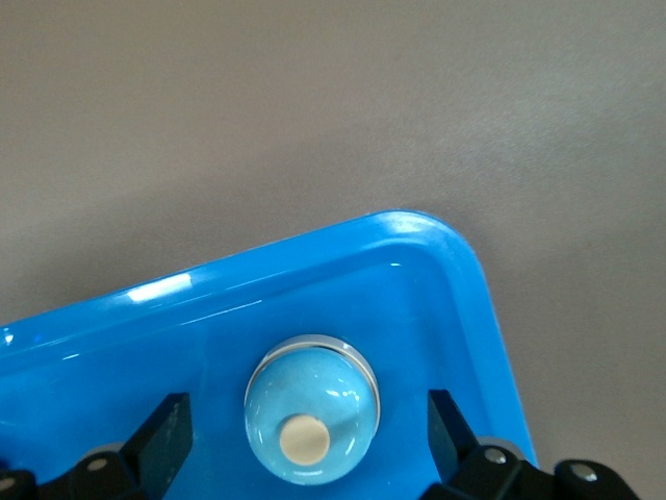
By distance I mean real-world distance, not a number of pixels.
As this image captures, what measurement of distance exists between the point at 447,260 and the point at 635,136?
118mm

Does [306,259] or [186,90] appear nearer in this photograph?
[306,259]

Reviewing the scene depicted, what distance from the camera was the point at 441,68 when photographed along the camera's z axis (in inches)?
7.67

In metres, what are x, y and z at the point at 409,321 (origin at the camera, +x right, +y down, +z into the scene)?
(0.036, 0.034, 0.197)

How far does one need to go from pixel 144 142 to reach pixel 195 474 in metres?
0.172

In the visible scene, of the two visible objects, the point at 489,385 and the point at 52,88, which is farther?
the point at 52,88

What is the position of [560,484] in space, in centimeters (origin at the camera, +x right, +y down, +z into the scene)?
(5.3, 5.5, 9.4)

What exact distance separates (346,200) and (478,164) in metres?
0.067

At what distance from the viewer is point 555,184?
195 mm

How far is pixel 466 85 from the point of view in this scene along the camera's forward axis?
0.195 metres

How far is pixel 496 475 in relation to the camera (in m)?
0.096

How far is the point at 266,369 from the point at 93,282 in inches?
4.12

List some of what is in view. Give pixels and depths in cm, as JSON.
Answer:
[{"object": "bell", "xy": [310, 408], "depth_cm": 16.5}]

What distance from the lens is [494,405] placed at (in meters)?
0.168

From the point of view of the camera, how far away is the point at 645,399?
0.197 metres

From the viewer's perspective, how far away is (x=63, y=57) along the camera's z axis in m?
0.203

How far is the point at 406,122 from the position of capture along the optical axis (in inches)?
7.74
